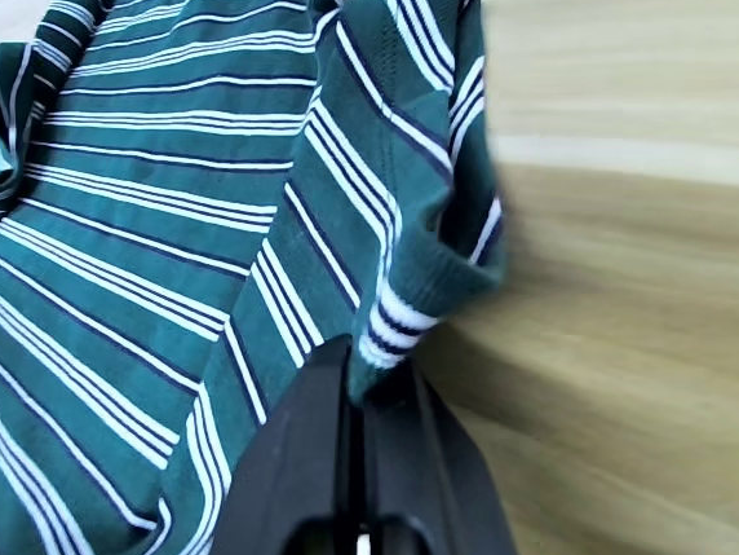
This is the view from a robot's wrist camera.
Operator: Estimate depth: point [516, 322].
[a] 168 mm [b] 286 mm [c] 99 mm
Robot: c
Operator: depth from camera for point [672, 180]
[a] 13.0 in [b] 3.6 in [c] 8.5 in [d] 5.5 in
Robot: b
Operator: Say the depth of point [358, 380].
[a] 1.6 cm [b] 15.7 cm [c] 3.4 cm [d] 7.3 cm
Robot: d
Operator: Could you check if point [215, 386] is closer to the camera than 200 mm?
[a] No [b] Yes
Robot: b
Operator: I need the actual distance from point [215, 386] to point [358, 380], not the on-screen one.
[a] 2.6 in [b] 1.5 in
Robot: a
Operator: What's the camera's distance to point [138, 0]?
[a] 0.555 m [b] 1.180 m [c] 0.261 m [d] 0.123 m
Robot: c
